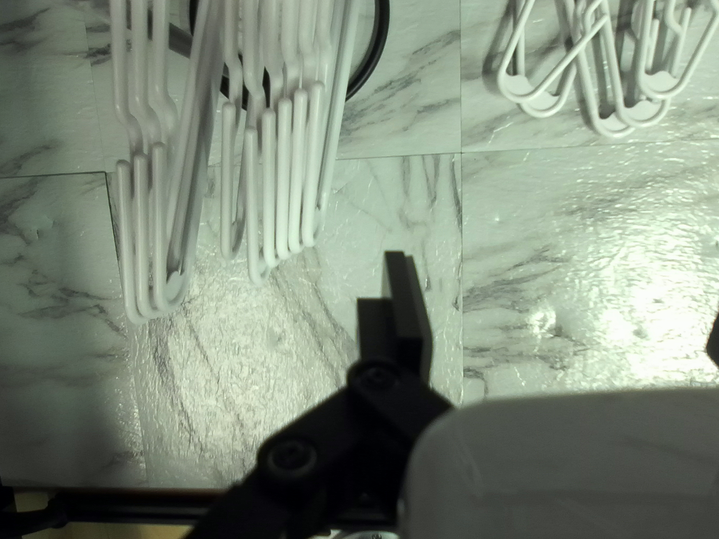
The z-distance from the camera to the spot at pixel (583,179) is 442 millimetres.
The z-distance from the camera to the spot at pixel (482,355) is 472 millimetres.
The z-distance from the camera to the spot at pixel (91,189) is 482 millimetres.
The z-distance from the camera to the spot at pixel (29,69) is 468 millimetres.
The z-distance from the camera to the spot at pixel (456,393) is 479 millimetres.
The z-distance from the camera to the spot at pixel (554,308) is 459 millimetres.
